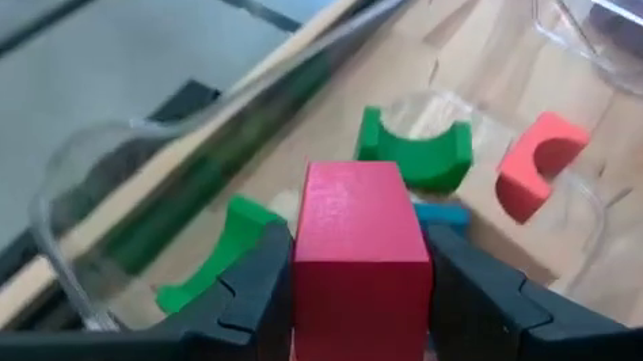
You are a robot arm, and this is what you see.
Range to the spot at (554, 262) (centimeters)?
23 centimeters
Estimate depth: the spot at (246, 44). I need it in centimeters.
155 centimeters
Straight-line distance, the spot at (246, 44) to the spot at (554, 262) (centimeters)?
147 centimeters
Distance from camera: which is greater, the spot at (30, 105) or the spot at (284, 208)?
the spot at (30, 105)
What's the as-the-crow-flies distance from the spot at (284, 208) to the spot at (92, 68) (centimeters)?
145 centimeters
